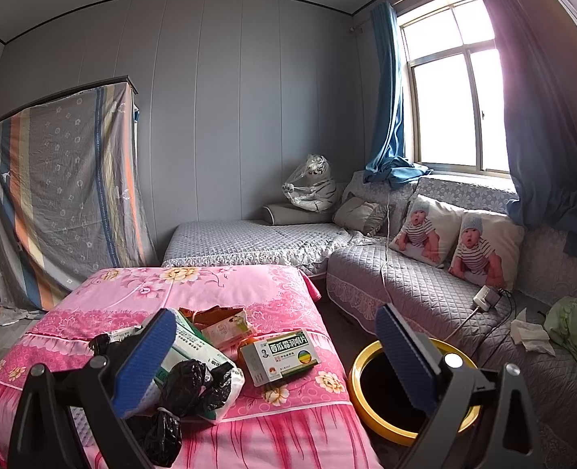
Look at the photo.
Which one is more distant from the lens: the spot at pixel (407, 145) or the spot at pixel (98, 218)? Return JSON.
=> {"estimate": "spot at pixel (407, 145)"}
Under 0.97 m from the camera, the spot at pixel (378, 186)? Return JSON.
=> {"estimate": false}
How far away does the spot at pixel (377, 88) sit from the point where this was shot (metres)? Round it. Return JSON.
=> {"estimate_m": 2.1}
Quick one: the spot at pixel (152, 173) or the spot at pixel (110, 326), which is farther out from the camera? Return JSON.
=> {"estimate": "spot at pixel (152, 173)"}
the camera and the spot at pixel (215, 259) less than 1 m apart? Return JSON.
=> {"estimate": false}
